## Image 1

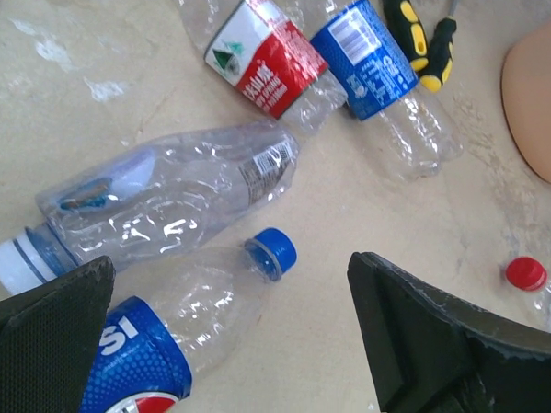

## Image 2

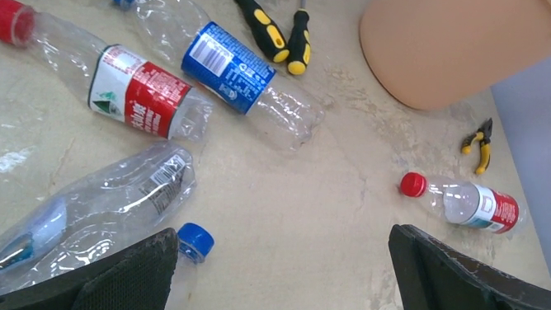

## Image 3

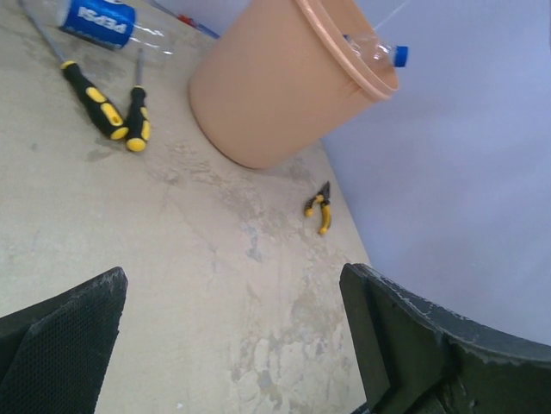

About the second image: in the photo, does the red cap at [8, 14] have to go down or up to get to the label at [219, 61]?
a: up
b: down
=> b
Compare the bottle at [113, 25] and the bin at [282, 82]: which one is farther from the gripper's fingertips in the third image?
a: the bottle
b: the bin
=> a
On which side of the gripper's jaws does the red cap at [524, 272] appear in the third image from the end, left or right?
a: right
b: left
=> a
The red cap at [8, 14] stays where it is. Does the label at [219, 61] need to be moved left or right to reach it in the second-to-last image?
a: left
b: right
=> a
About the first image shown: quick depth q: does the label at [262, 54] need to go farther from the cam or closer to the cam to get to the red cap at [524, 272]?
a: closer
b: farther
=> b
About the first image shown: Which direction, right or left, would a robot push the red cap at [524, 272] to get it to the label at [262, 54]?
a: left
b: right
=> a
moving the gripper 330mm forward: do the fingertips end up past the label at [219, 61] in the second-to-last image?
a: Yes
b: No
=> a
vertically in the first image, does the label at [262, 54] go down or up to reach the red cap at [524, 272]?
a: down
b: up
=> a
